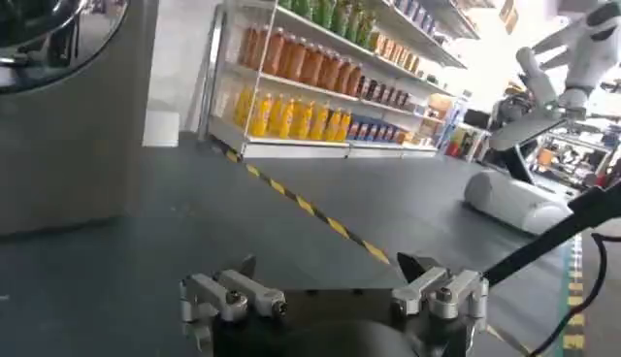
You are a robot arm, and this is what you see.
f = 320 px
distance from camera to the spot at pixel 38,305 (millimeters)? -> 541
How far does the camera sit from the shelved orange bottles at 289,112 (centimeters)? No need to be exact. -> 191
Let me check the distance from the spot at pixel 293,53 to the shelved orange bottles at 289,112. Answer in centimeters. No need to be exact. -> 32
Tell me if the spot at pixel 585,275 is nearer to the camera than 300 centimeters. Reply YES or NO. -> YES
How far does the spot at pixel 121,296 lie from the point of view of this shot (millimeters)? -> 612
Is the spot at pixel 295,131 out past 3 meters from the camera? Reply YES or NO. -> NO
